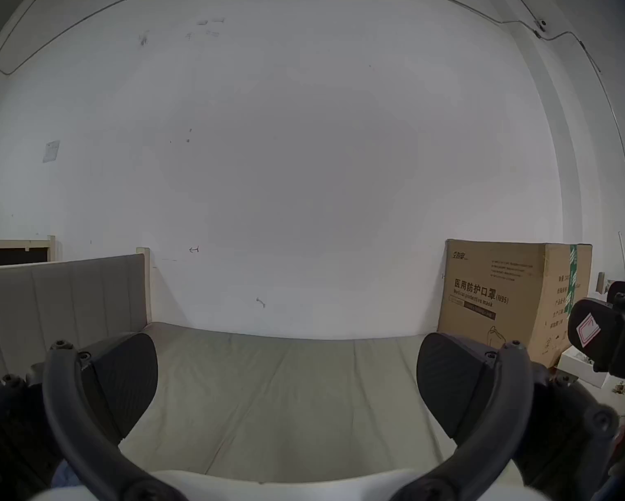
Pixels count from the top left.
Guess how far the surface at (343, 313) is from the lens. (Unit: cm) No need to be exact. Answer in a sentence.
The surface at (343, 313) lies at roughly 108 centimeters from the camera.
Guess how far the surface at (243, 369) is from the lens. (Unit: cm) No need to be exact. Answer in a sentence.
The surface at (243, 369) lies at roughly 73 centimeters from the camera.
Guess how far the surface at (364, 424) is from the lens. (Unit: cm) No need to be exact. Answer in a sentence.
The surface at (364, 424) lies at roughly 50 centimeters from the camera.
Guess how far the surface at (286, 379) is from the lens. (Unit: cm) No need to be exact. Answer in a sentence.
The surface at (286, 379) lies at roughly 71 centimeters from the camera.
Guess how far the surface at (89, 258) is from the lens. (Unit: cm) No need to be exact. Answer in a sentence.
The surface at (89, 258) lies at roughly 94 centimeters from the camera.
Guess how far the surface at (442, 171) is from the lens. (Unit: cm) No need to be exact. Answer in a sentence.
The surface at (442, 171) lies at roughly 107 centimeters from the camera.
